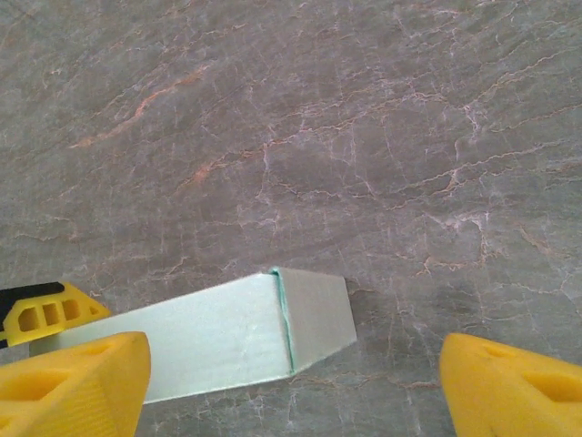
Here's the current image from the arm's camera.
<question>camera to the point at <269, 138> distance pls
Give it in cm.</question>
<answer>28.2 centimeters</answer>
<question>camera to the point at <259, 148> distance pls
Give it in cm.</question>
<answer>28.4 centimeters</answer>
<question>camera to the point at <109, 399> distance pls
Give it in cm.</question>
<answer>7.5 centimeters</answer>
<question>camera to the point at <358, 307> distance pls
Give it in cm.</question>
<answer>22.7 centimeters</answer>
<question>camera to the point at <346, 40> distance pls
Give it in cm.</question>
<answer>27.4 centimeters</answer>
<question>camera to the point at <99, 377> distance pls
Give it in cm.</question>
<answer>7.2 centimeters</answer>
